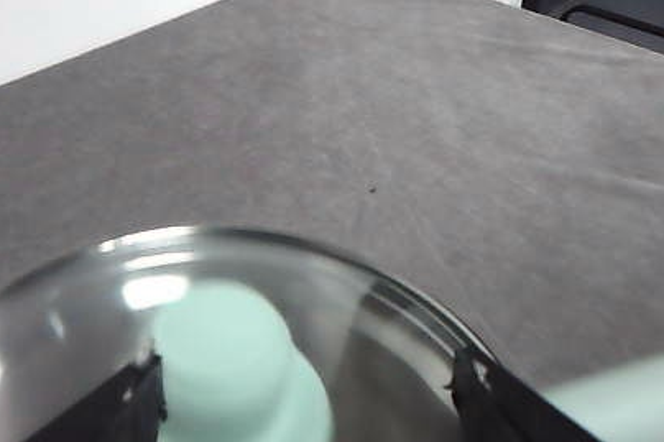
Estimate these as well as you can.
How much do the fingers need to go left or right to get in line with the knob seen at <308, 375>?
left 0.002 m
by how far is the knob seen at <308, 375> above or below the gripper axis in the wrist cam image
down 0.027 m
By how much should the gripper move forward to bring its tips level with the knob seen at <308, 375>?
~0.039 m
